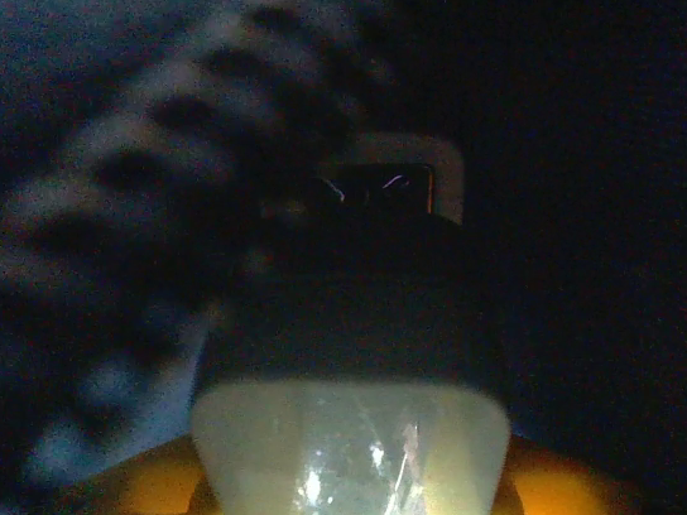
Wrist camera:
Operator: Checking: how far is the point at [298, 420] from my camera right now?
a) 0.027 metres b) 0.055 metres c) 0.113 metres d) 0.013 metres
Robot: b)
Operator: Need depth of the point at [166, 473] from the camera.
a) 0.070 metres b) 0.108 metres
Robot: a)
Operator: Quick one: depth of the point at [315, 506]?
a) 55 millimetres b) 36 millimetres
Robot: a)
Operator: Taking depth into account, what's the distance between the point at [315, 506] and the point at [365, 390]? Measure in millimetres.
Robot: 15 millimetres
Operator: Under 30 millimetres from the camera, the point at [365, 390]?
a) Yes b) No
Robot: b)
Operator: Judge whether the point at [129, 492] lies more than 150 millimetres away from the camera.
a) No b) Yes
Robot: a)
